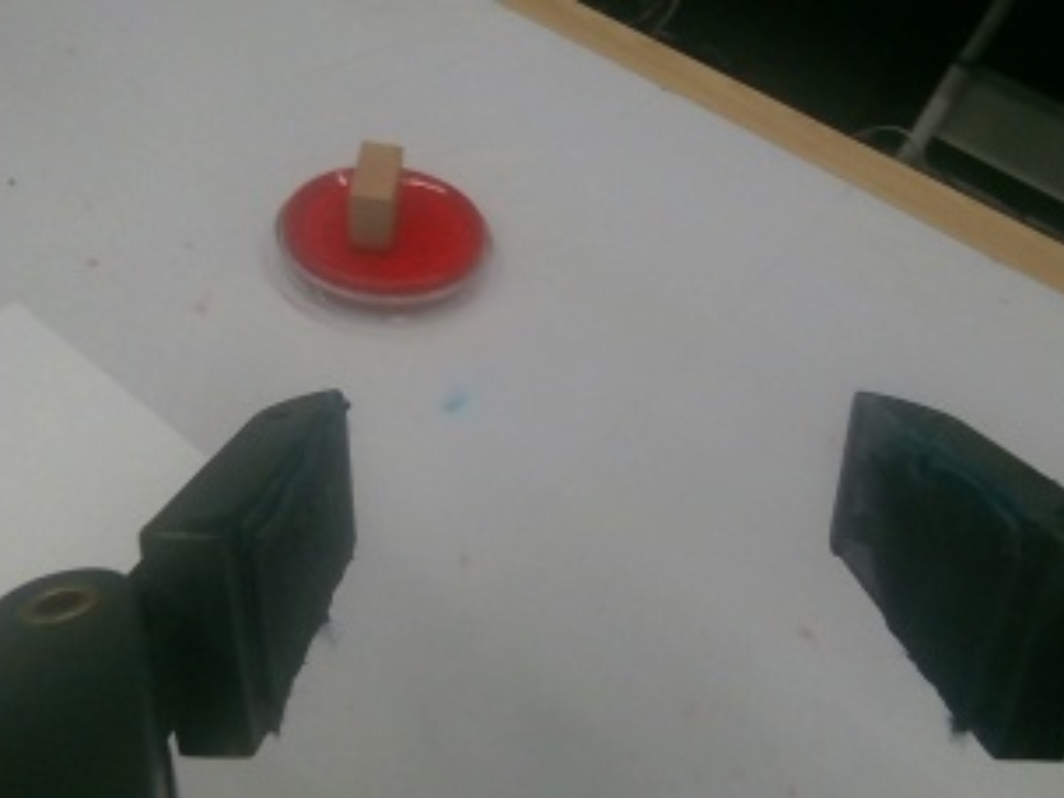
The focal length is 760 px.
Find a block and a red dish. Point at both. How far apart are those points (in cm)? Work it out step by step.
Block: pixel (376, 194), depth ≈ 26.1 cm
Red dish: pixel (439, 236), depth ≈ 28.9 cm
Gap across the image ≈ 2.0 cm
Depth gap = 28.9 - 26.1 = 2.8 cm
Straight-line distance = sqrt(gap across the image^2 + depth gap^2) = sqrt(2.0^2 + 2.8^2) = 3.4 cm
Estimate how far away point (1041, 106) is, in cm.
136.3
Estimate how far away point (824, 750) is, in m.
0.20
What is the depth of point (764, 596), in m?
0.23
